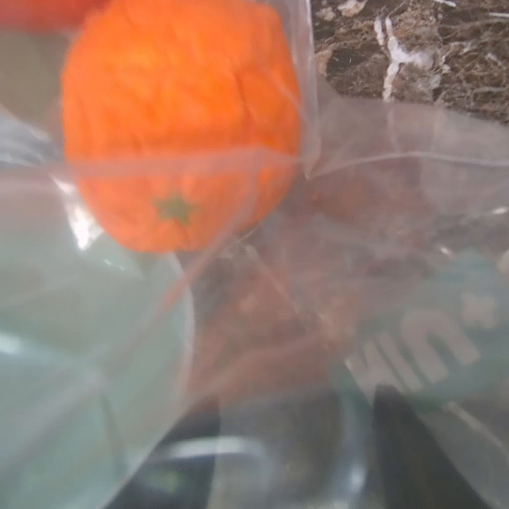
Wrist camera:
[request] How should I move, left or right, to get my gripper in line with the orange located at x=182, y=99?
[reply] left
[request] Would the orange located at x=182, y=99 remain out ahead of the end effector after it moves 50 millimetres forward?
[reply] nope
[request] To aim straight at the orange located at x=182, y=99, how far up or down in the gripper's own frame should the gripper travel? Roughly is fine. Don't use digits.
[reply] up by seventy-seven millimetres
